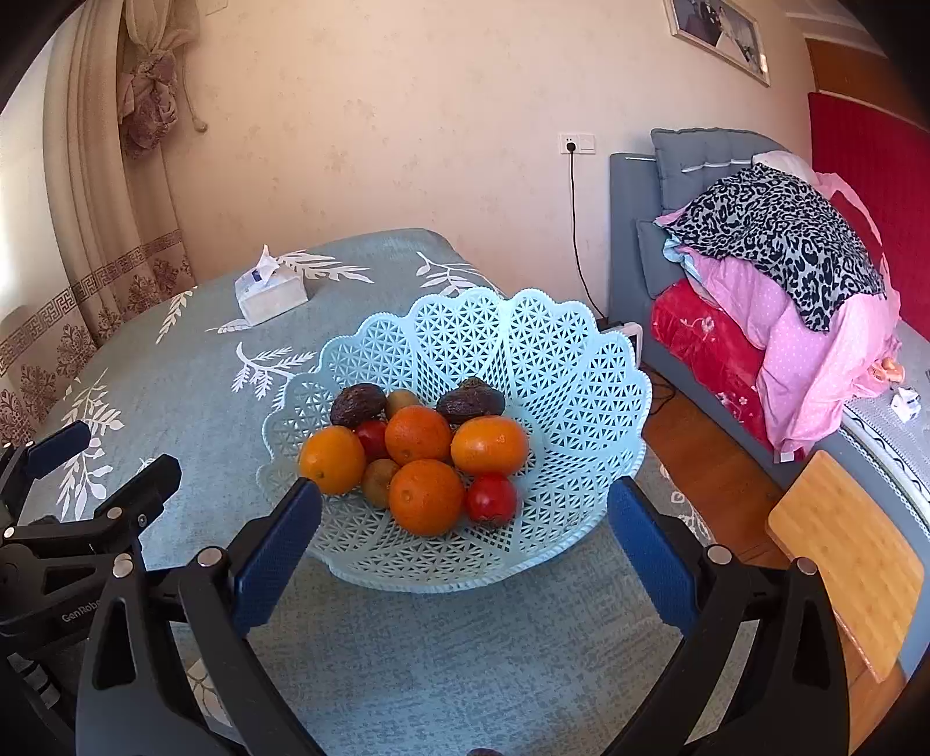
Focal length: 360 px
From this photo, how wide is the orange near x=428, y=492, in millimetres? The orange near x=428, y=492: about 37 mm.
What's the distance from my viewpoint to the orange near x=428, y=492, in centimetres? It's 16.4 cm away.
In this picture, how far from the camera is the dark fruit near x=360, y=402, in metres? Roughly 0.213 m from the viewpoint.
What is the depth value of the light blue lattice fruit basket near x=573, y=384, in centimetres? It's roughly 21.6 cm from the lens.
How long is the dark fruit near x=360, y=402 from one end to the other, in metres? My estimate is 0.037 m.
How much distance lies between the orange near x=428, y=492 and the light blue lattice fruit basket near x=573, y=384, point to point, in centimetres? Looks like 11.3 cm.
